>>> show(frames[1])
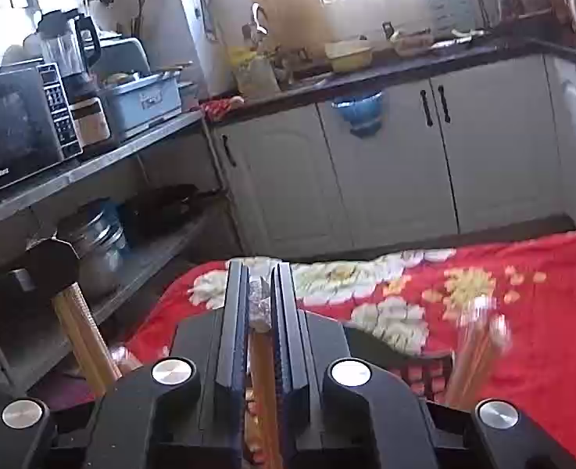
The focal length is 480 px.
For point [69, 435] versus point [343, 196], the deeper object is point [343, 196].
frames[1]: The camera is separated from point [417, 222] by 1.7 meters.
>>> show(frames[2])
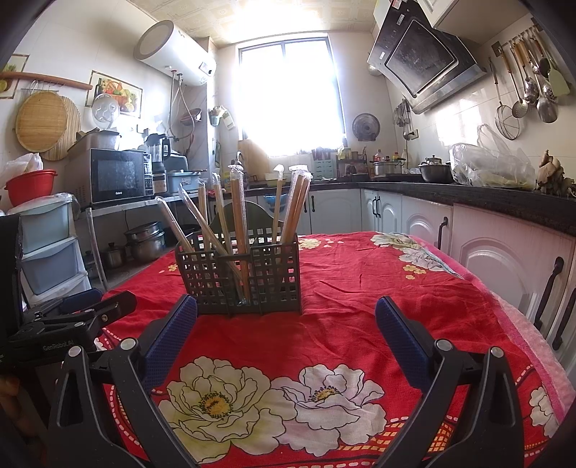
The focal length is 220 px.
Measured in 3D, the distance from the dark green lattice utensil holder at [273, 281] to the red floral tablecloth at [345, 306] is 0.1 meters.
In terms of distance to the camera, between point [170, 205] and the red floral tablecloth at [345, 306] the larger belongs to point [170, 205].
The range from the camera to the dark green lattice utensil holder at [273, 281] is 0.3 meters.
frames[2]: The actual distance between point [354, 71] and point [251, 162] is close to 1.6 meters.
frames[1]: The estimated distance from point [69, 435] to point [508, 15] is 2.1 meters.
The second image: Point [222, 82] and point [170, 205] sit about 1.6 meters from each other.
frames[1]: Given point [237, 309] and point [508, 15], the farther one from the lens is point [508, 15].
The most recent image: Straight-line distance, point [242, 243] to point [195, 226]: 1.5 meters.
